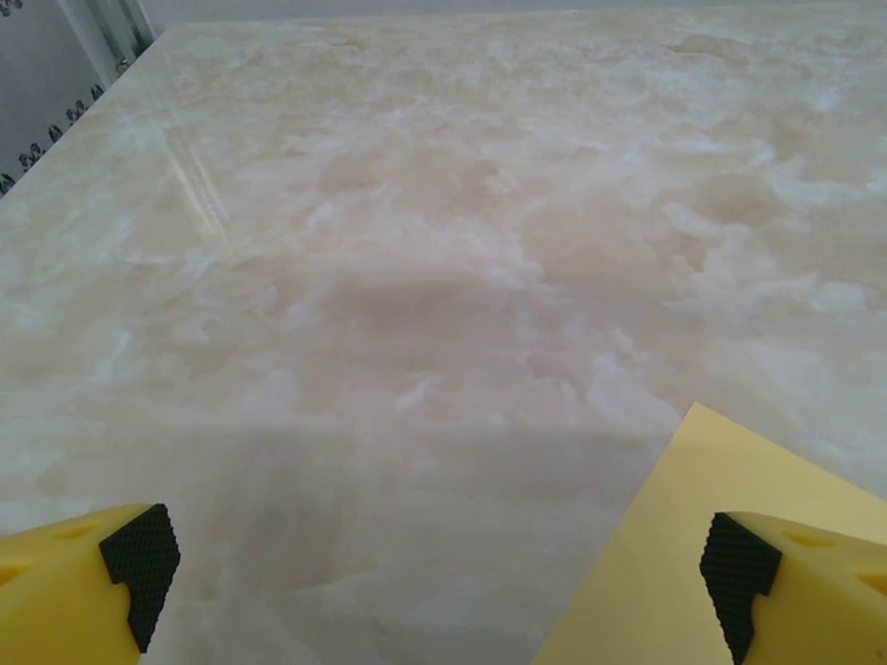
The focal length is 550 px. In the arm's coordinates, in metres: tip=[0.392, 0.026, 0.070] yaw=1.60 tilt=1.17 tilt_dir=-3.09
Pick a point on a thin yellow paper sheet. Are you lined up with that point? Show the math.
Thin yellow paper sheet: pixel (639, 610)
Spot straight below the gripper: (448, 621)
Gap right in the image ≈ 0.048 m
Gap up in the image ≈ 0.002 m
Image right, in the arm's axes = (cos(yaw), sin(yaw)) = (cos(1.60), sin(1.60)) = (-0.029, 1.000)
Image up, in the arm's axes = (-sin(yaw), cos(yaw)) = (-1.000, -0.029)
Move = gap right × image right + gap up × image up = 0.048 × (-0.029, 1.000) + 0.002 × (-1.000, -0.029) = (-0.003, 0.048) m
Target = tip + move = (0.392, 0.026) + (-0.003, 0.048) = (0.389, 0.074) m
Distance to move = √((-0.003)² + 0.048²) = 0.048 m
Lined up (within 0.02 m)? 0.048 ≥ 0.02, so no
